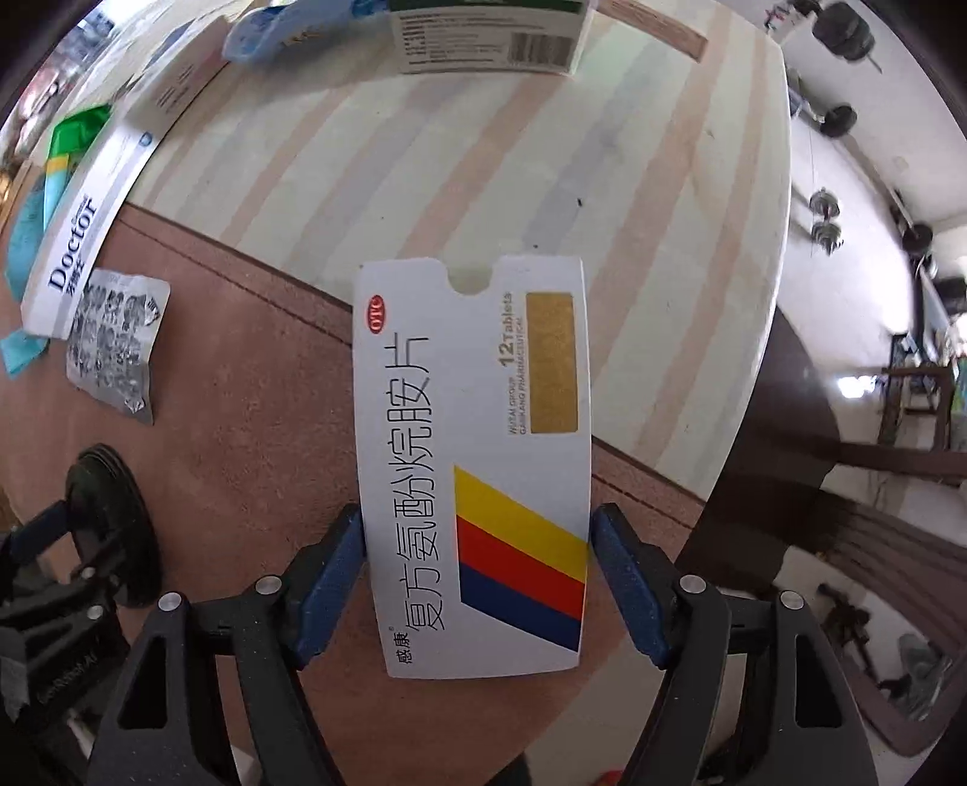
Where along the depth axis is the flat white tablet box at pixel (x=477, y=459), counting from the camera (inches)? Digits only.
4.2

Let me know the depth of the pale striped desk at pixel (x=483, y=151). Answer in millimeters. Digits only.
115

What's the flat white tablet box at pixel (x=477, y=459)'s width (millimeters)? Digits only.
69

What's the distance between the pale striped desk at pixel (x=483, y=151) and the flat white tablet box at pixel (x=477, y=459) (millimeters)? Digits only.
111

